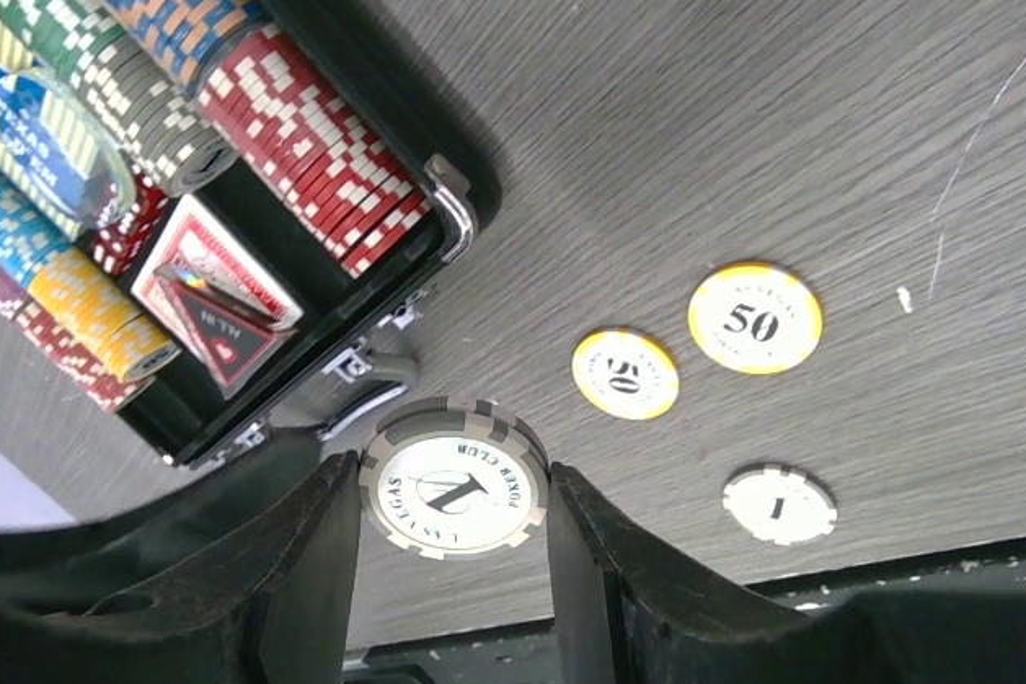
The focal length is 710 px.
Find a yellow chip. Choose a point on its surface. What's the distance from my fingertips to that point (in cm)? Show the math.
Where the fingertips would meet: at (452, 473), depth: about 14.9 cm
Yellow chip: at (754, 306), depth: about 21.7 cm
Ahead = object depth - fingertip depth = 21.7 - 14.9 = 6.8 cm
Right of the fingertips: about 9.2 cm
Down from the fingertips: about -4.4 cm
Distance = sqrt(ahead^2 + right^2 + down^2) = sqrt(6.8^2 + 9.2^2 + (-4.4)^2) = 12.3 cm
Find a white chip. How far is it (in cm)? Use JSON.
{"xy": [777, 501], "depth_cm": 26.2}
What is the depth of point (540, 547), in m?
0.358
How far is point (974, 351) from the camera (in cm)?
19.8
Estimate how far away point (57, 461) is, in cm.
63.0
